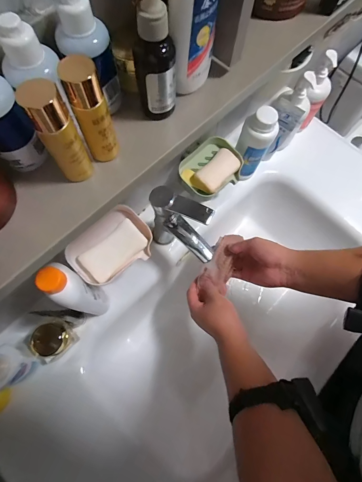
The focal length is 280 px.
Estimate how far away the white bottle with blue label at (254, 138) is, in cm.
57.7
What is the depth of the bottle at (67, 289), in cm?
41.0
